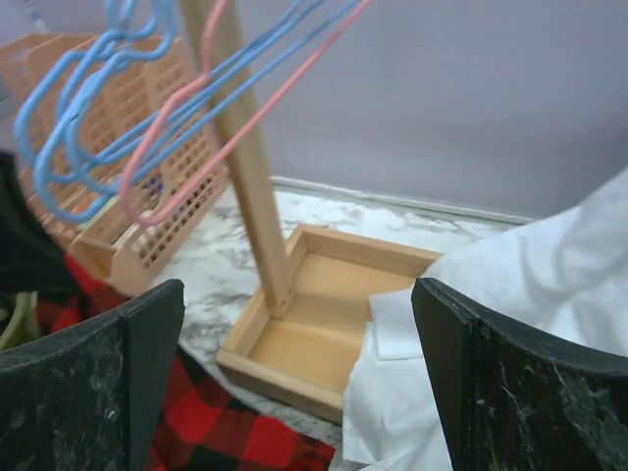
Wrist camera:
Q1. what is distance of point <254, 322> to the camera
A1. 483 mm

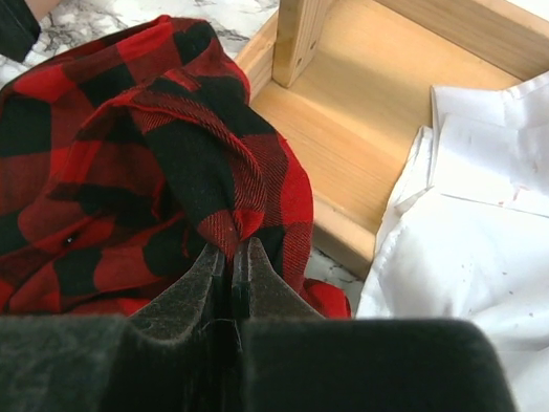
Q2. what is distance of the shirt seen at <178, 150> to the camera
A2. 136 mm

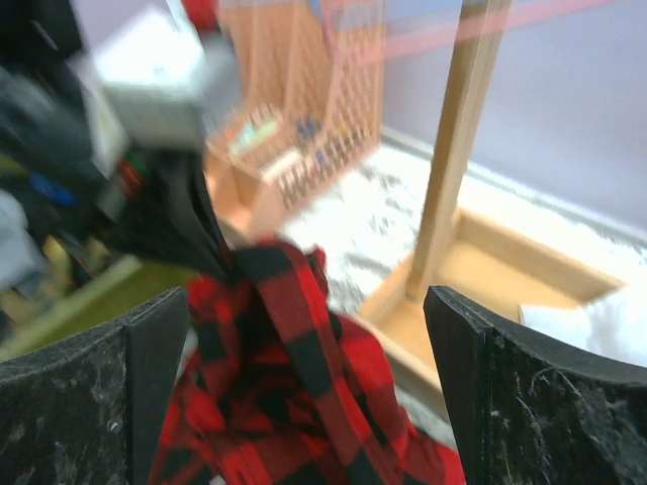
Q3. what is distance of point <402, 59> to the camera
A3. 635 mm

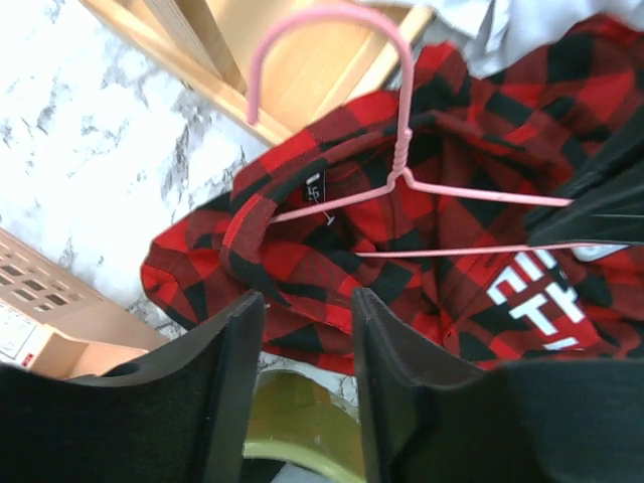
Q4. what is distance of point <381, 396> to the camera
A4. 75 mm

